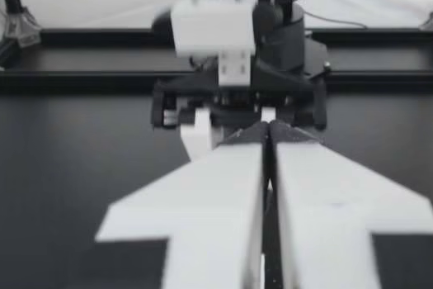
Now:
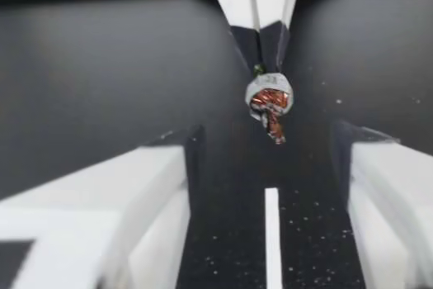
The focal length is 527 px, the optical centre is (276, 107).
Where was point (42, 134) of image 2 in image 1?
[69, 203]
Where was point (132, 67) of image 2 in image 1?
[147, 153]
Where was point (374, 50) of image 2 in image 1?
[349, 150]
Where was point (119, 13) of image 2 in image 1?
[136, 108]
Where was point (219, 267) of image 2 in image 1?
out of view
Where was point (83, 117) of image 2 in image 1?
[104, 191]
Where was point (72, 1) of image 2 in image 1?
[96, 95]
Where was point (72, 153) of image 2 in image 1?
[94, 220]
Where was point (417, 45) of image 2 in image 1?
[385, 148]
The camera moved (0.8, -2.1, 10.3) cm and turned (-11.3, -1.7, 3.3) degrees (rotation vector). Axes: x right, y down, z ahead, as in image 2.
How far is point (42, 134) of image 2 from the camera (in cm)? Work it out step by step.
Same point in image 1: (69, 203)
Lens distortion: small
With the camera's turn undone = (69, 203) rotated by (11.3, 1.7, -3.3) degrees = (93, 109)
Shift in x = 93 - 42 = 51 px
Pixels from centre = 93 - 276 = -183 px
Depth = (focal length * move right - pixels from centre * move ahead) / shift = (527 * 0.8 - (-183) * 10.3) / 51 = (421.6 - (-1884.9)) / 51 = 2306.5 / 51 = 45.2 cm
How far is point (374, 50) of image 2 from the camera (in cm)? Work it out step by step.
Same point in image 1: (349, 150)
Lens distortion: small
With the camera's turn undone = (349, 150) rotated by (11.3, 1.7, -3.3) degrees = (365, 41)
Shift in x = 365 - 374 = -9 px, too small to triangulate
Estimated depth ~ 51.7 cm
